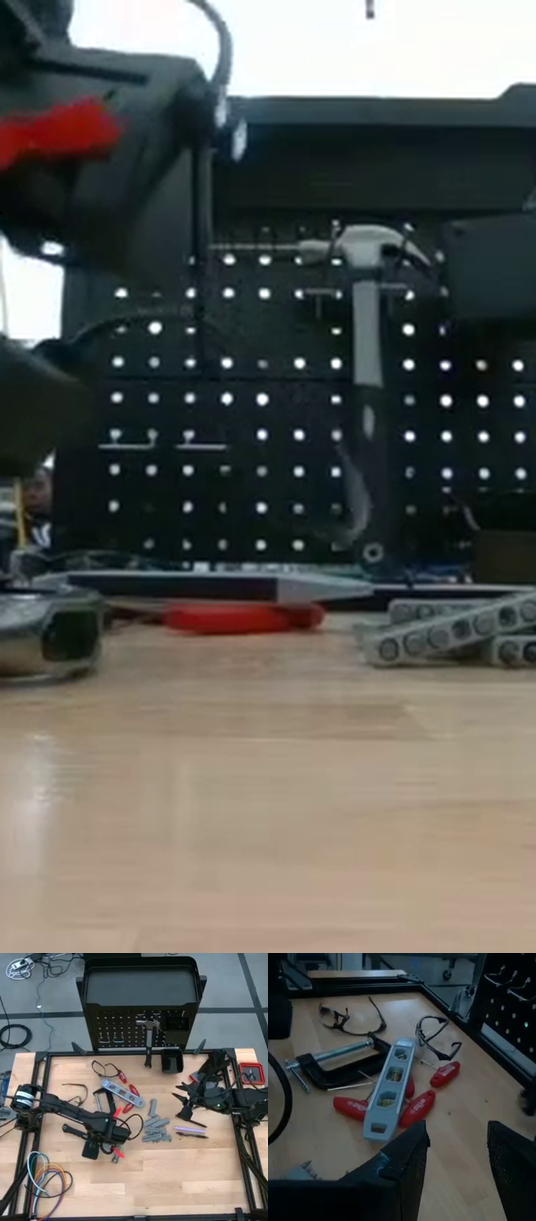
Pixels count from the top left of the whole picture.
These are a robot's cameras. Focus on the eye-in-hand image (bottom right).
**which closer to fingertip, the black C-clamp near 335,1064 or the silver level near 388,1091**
silver level

